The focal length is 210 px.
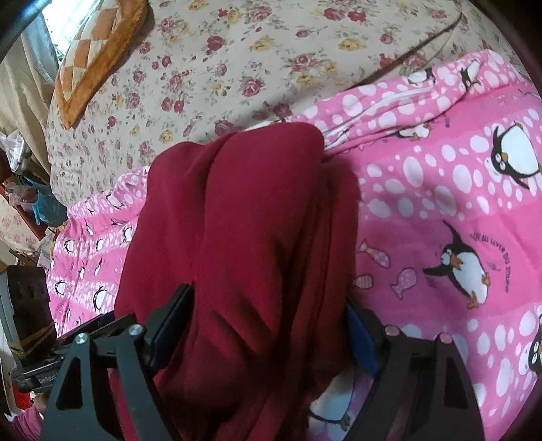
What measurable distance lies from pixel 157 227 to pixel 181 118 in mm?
180

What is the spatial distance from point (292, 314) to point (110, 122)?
453 mm

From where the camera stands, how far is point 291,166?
0.103 metres

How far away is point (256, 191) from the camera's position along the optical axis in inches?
3.96

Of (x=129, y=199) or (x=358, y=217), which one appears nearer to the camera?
(x=358, y=217)

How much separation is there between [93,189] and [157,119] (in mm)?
342

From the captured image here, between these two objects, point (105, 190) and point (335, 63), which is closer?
point (335, 63)

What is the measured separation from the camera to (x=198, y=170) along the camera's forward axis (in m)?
0.132

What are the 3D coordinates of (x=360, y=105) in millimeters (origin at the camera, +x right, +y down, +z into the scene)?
(90, -115, 148)

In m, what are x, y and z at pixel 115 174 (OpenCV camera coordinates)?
(-0.306, -0.119, 0.342)

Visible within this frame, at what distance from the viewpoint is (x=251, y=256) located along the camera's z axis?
0.090 meters

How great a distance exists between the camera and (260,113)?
19.4cm

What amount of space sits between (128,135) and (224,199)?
331 mm

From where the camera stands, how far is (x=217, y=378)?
72 mm

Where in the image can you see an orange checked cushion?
(95, 58)

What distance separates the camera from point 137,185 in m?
0.293

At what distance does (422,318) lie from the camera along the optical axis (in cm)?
7.7
